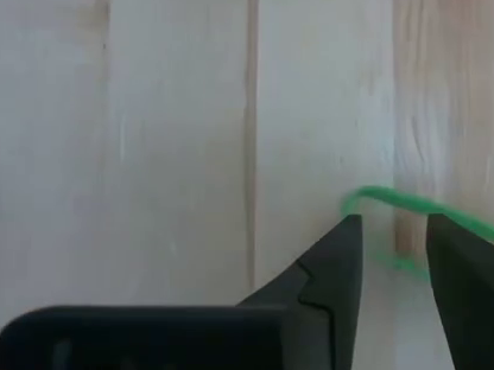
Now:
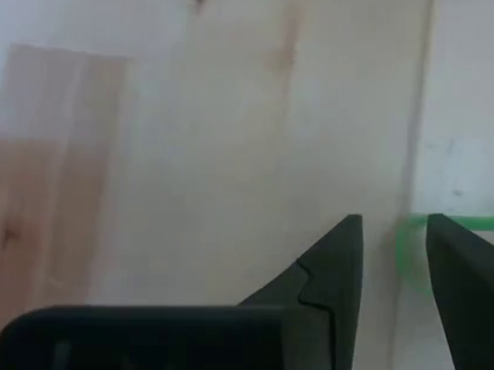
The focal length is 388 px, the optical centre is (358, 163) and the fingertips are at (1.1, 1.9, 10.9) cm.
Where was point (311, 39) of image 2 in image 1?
out of view
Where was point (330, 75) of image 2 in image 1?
[154, 28]
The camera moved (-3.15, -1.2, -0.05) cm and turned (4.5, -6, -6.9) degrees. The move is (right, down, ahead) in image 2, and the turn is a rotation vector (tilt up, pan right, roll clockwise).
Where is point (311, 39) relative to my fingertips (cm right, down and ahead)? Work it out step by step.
Match in image 1: out of view, so can't triangulate
Depth by eye ≈ 12.7 cm
Right of the camera = (x - centre x) · depth / focal length = (311 - 358) · 12.7 / 388 = -1.5 cm
Down from the camera = (y - centre y) · depth / focal length = (39 - 163) · 12.7 / 388 = -4.1 cm
Offset = (right, down, depth) - fingertips = (-1.5, -4.1, 12.7) - (1.1, 1.9, 10.9) = (-2.6, -6.0, 1.8) cm
Would closing now pinch that exact spot? no
